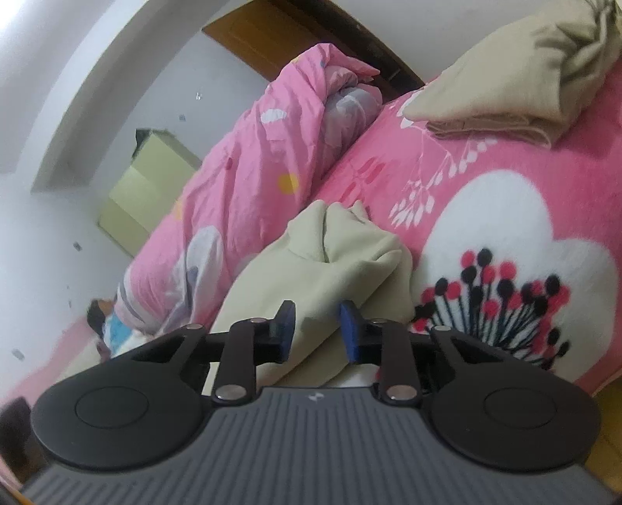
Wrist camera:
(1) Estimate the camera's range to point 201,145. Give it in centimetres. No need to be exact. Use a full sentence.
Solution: Point 201,145 is at a depth of 247 centimetres.
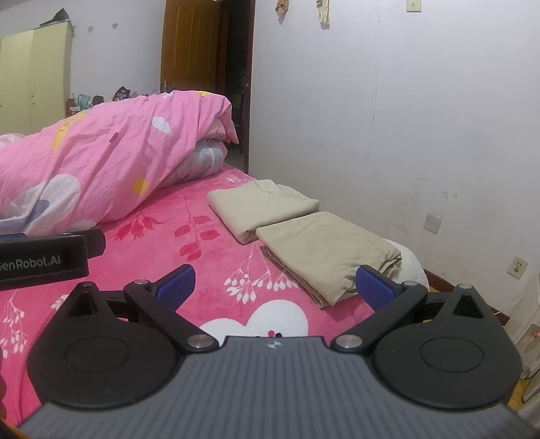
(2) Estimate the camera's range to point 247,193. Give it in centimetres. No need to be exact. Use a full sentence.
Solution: Point 247,193 is at a depth of 70 centimetres.
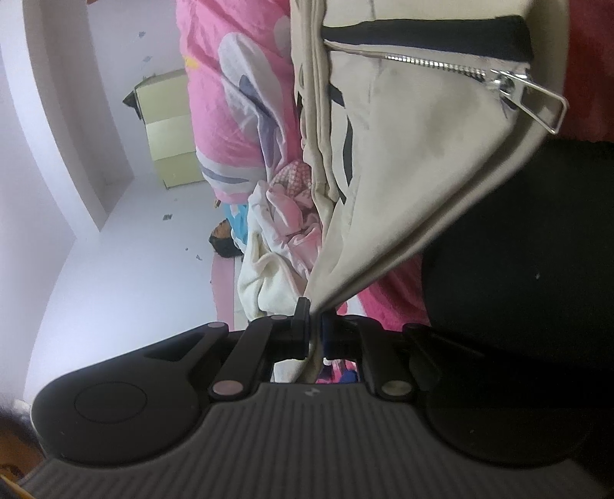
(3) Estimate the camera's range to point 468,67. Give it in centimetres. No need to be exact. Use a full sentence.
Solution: Point 468,67 is at a depth of 8 centimetres.
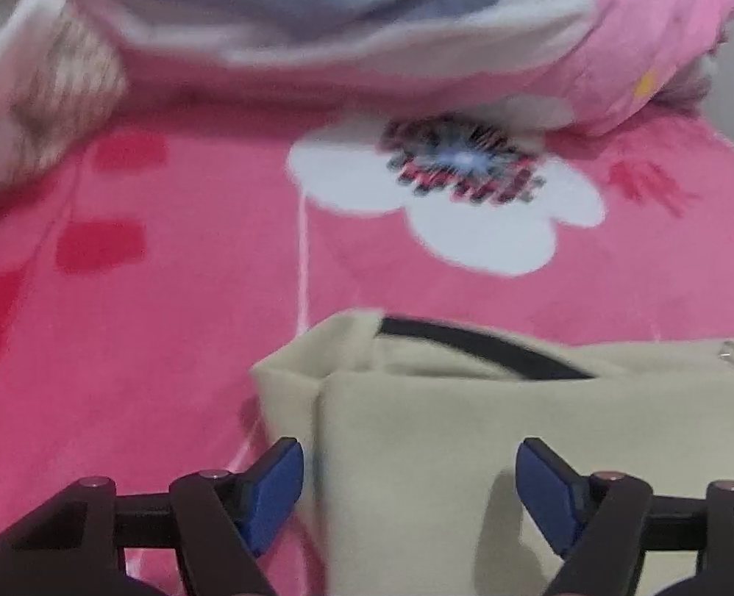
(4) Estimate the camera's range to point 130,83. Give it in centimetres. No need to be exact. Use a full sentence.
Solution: Point 130,83 is at a depth of 31 centimetres.
